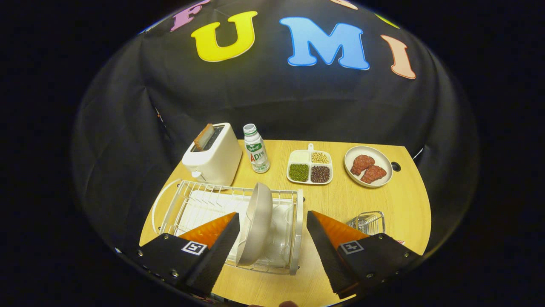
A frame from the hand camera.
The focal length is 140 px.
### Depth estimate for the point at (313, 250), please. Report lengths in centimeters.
27.6

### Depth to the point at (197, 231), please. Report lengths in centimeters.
9.1

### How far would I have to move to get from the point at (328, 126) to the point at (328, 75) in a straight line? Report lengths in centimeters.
28.1

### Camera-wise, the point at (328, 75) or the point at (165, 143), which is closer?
point at (328, 75)

